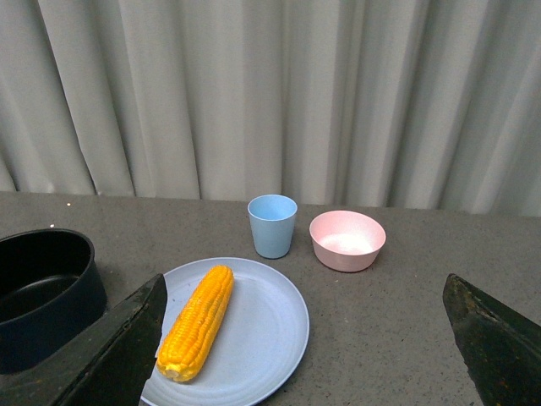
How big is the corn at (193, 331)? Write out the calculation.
Physical size: about 15.5 cm
Edges: (170, 378), (226, 266)
Size in the image = sqrt((226 - 170)^2 + (378 - 266)^2) = 125 px
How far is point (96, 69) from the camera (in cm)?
58.9
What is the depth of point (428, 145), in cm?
63.6
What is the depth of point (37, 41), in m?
0.57
